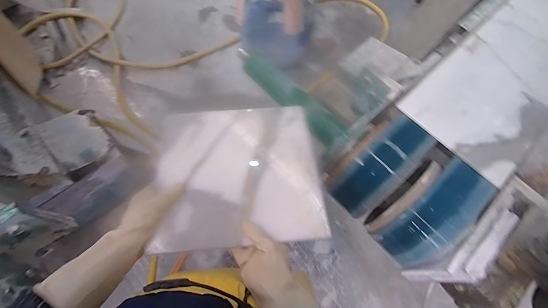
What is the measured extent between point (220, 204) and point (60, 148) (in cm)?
87.8

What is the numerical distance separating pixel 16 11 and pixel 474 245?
2.475 m

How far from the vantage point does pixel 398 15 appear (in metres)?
1.720

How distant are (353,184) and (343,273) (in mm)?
694

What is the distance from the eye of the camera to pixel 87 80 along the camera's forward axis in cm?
162.1

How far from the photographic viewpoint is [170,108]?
5.376 ft

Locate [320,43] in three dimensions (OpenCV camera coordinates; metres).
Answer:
(0.307, -0.727, 1.825)

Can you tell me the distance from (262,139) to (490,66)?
69.4 cm

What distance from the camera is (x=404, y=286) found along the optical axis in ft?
3.996

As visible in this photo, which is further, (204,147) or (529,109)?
(529,109)

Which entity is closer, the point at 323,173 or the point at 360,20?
the point at 323,173

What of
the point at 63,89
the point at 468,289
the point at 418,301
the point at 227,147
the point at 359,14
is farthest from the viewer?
the point at 359,14

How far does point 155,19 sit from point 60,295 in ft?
6.067

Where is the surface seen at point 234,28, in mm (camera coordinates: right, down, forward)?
(-259, -813, 1795)

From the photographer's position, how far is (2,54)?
1.241 m

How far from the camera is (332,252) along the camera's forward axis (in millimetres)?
1279

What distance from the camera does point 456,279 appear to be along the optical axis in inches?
25.06

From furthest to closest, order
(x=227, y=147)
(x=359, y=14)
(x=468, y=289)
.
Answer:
(x=359, y=14)
(x=468, y=289)
(x=227, y=147)

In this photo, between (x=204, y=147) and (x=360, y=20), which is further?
(x=360, y=20)

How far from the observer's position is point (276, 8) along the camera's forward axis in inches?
50.30

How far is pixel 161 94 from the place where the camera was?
161.9 cm

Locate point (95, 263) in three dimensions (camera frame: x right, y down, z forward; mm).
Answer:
(-256, 157, 397)

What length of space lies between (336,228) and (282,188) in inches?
34.93
